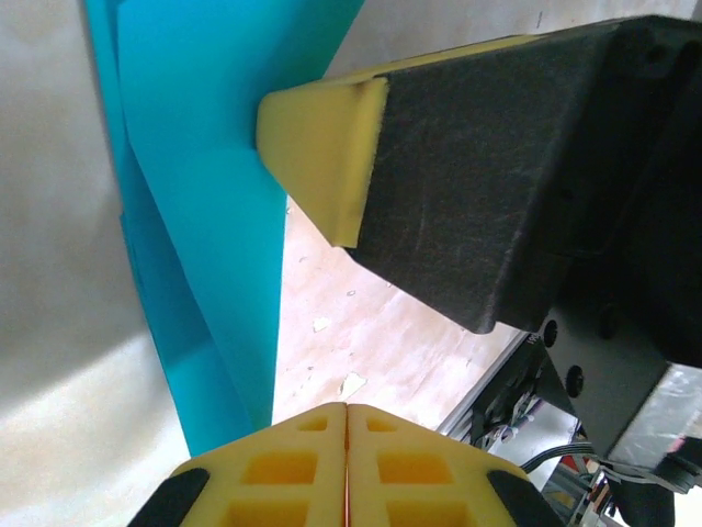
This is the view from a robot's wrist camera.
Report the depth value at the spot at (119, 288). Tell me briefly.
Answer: 9.4 cm.
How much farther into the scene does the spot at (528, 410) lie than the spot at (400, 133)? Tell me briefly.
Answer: Just about 33.0 cm.
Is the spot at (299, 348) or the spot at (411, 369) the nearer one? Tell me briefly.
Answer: The spot at (299, 348), I think.
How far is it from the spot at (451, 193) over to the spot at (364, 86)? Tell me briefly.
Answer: Straight line: 2.4 cm.
